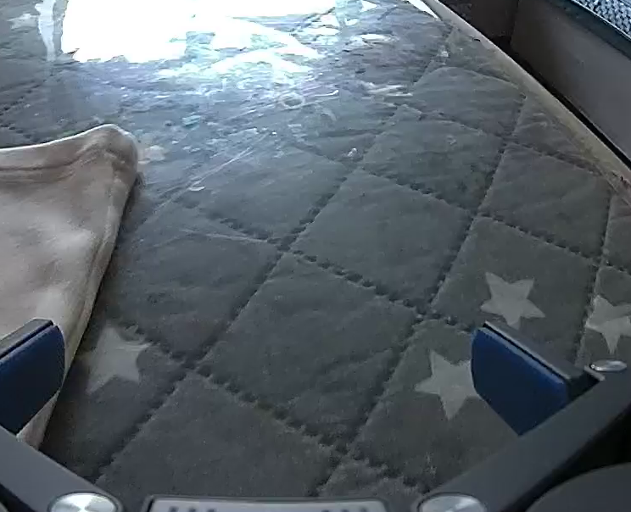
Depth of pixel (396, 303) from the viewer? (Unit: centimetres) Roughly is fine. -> 20
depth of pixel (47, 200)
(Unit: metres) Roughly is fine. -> 0.22
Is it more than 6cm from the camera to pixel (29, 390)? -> yes
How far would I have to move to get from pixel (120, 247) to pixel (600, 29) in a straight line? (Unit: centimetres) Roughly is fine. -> 137
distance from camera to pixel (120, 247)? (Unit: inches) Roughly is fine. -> 8
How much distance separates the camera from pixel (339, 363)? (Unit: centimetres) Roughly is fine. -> 18
